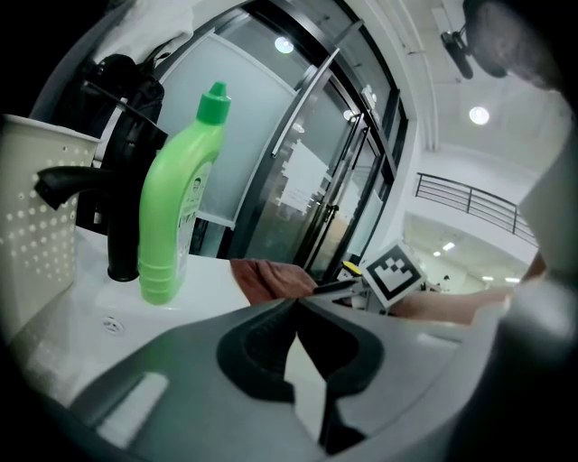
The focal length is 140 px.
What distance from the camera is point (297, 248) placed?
1527mm

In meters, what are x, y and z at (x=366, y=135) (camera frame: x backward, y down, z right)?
(-1.461, -1.248, 0.965)

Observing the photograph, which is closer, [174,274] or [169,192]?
[169,192]

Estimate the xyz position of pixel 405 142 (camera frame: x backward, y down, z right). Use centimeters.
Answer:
(-244.0, -218.6, 279.5)

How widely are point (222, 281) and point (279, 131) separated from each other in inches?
41.73

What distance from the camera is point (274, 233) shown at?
1.240 meters

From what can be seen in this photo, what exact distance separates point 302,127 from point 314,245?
1234 millimetres

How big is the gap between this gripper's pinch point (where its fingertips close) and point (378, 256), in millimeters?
117

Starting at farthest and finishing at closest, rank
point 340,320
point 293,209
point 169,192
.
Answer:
point 293,209, point 169,192, point 340,320

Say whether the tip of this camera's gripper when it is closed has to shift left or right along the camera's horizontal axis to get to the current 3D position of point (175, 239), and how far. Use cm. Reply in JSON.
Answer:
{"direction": "left", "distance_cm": 12.6}

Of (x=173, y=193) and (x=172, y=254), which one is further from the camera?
(x=172, y=254)

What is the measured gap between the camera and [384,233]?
2.546 metres

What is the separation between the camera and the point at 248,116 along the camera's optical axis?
775 millimetres

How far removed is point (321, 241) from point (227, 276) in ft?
4.870

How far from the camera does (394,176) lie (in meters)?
2.475

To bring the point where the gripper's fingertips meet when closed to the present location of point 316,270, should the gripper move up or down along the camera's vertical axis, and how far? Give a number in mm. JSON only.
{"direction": "down", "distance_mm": 538}

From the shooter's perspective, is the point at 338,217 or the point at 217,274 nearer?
the point at 217,274

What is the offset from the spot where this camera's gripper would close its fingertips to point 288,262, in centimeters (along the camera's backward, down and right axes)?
(-141.7, 31.5, -6.0)

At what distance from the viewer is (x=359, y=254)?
2780 millimetres

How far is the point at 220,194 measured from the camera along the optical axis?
883 mm

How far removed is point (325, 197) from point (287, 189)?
1.653 ft

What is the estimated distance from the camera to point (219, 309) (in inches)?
6.11

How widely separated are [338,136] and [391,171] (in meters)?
1.844

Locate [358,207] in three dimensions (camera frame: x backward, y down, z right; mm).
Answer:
(-2020, -363, 1027)

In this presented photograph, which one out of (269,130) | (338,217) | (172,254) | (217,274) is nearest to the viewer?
(172,254)

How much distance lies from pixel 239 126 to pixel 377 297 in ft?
3.694

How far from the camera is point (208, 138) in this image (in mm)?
107
